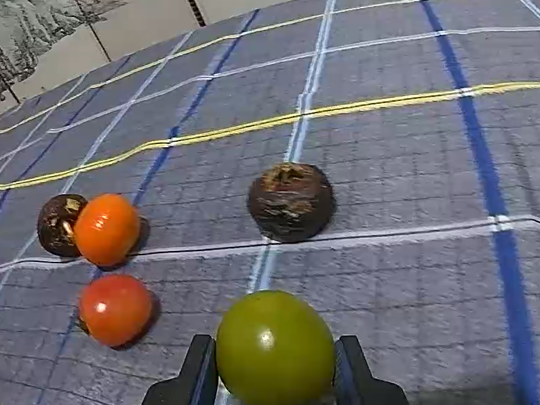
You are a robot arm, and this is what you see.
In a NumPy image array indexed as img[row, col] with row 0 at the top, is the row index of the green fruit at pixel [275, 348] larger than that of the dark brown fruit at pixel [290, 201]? yes
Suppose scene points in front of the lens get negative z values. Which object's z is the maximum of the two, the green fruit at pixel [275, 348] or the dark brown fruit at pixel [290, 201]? the green fruit
